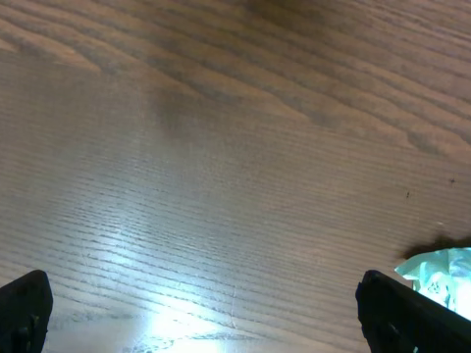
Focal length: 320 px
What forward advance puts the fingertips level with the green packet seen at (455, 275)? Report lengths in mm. 109mm
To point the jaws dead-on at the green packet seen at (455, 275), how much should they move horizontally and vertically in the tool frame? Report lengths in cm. 19.1cm right, 9.7cm down
